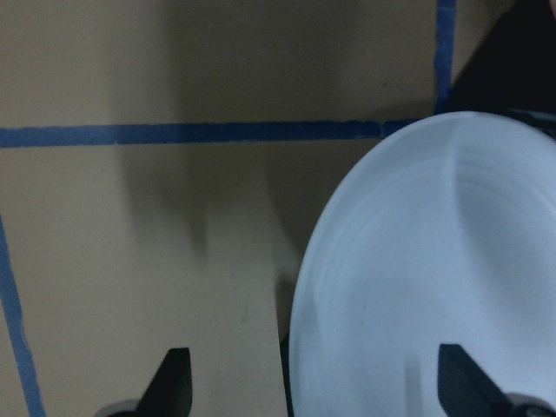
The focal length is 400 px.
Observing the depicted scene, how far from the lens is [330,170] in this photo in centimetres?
21.3

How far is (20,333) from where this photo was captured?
0.724ft

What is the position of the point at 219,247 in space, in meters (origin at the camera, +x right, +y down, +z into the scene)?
(-0.033, 0.020, 0.218)

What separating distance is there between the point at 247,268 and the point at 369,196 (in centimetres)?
8.0

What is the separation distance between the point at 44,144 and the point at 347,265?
160 millimetres

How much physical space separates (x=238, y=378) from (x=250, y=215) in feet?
0.332

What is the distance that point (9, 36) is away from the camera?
0.183 m

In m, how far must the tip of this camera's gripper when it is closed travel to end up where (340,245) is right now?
0.054

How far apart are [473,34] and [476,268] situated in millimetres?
119

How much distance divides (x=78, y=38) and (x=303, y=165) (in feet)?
0.402

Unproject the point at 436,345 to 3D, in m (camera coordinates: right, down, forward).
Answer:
(0.084, 0.073, 0.217)

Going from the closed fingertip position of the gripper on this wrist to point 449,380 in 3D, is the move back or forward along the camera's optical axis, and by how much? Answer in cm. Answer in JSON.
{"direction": "back", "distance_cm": 2.5}

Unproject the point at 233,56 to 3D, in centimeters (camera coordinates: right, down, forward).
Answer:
(-2.3, -7.4, 19.6)

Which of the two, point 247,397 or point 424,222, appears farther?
point 247,397

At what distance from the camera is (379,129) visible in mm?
210

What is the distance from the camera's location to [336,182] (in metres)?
0.215

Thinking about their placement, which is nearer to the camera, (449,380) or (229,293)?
(449,380)

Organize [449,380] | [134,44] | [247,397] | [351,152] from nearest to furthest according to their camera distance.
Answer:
[449,380] → [134,44] → [351,152] → [247,397]

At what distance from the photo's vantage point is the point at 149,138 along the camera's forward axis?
201 millimetres

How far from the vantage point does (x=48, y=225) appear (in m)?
0.207

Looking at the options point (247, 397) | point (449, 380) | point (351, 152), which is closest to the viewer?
point (449, 380)

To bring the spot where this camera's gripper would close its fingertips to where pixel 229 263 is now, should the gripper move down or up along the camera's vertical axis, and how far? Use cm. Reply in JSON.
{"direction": "up", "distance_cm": 2.8}

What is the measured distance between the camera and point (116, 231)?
21.2 cm

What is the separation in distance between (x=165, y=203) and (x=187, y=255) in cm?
3.1

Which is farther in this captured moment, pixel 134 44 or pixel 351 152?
pixel 351 152

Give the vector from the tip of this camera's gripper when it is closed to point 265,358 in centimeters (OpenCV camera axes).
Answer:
(-2.1, 3.0, 7.8)

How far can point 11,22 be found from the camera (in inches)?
7.17
